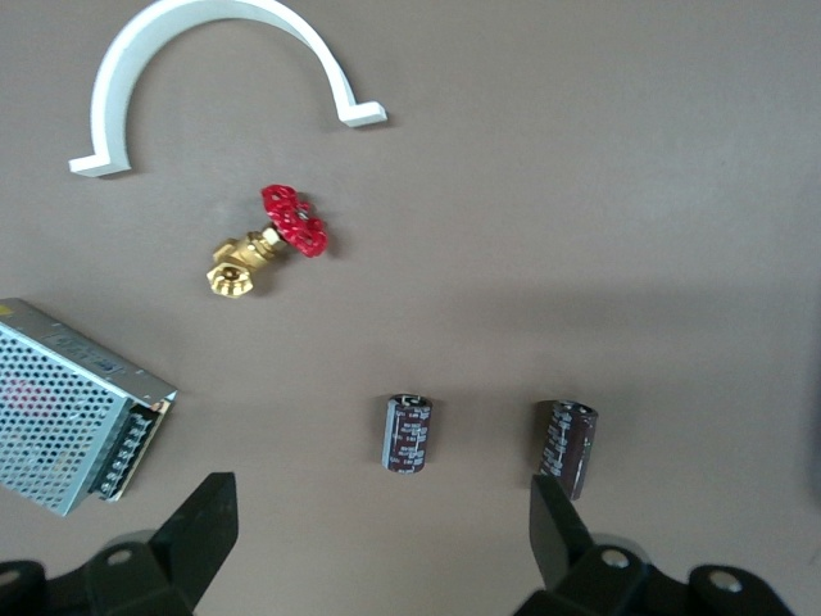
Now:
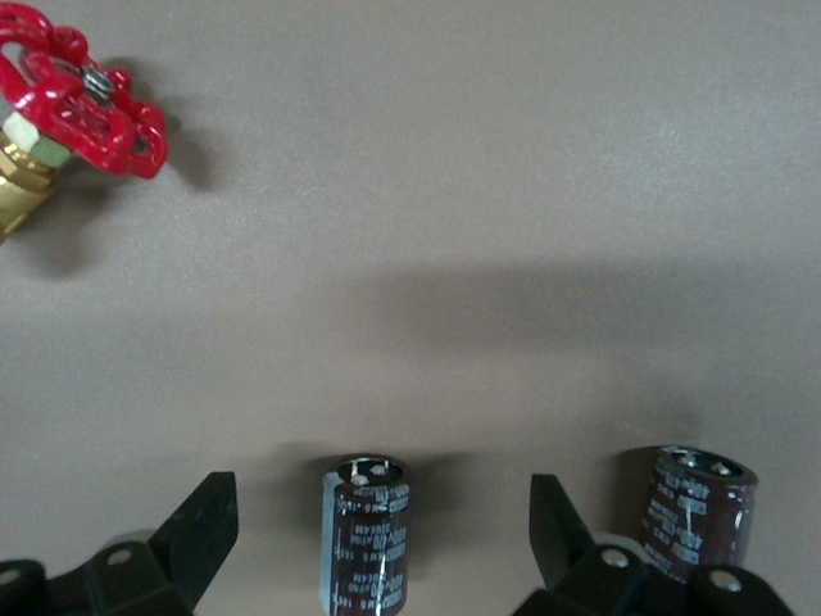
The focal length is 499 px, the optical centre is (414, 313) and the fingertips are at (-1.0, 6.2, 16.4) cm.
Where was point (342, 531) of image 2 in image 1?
[397, 425]
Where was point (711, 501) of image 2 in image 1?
[574, 423]
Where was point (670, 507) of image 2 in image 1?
[556, 427]
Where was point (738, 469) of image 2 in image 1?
[590, 410]
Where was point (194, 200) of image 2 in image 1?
[332, 262]
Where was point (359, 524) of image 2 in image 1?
[406, 422]
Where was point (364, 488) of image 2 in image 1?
[409, 406]
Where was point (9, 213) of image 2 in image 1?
[255, 269]
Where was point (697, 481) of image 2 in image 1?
[568, 414]
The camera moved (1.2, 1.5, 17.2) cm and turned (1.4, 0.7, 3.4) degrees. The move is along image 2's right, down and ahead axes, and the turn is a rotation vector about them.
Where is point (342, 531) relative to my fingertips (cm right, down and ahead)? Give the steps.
Same point in image 1: (397, 425)
Lens distortion: small
With the camera's turn undone = (397, 425) rotated by (-1.4, -0.7, -3.4) degrees = (398, 439)
Shift in y = 439 − 531 = -92 px
Pixels from centre = 439 − 313 = 126 px
Depth = (focal length × move down − pixels from centre × move ahead) / shift = (499 × 1.5 − 126 × 17.2) / (-92) = (748.5 − 2167.2) / (-92) = -1418.7 / (-92) = 15.4 cm
Right of the camera = (x − centre x) × depth / focal length = (342 − 414) × 15.4 / 499 = -2.2 cm
Down from the camera = (y − centre y) × depth / focal length = (531 − 313) × 15.4 / 499 = 6.7 cm
From the fingertips = (right, down, depth) − fingertips = (-2.2, 6.7, 15.4) − (-1.0, 6.2, 16.4) = (-1.2, 0.5, -1.0) cm
If I closed now, would that point be between the fingertips? yes
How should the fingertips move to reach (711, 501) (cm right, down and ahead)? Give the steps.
Same point in image 1: (574, 423)
Lens distortion: small
With the camera's turn undone = (574, 423) rotated by (-1.4, -0.7, -3.4) degrees = (575, 426)
Shift in x = 575 − 711 = -136 px
Pixels from centre = 575 − 414 = 161 px
Depth = (focal length × move right − pixels from centre × move ahead) / shift = (499 × 1.2 − 161 × 17.2) / (-136) = (598.8 − 2769.2) / (-136) = -2170.4 / (-136) = 16.0 cm
Right of the camera = (x − centre x) × depth / focal length = (711 − 414) × 16.0 / 499 = 9.5 cm
Down from the camera = (y − centre y) × depth / focal length = (501 − 313) × 16.0 / 499 = 6.0 cm
From the fingertips = (right, down, depth) − fingertips = (9.5, 6.0, 16.0) − (-1.0, 6.2, 16.4) = (10.5, -0.2, -0.4) cm
If I closed now, would that point be between the fingertips? no
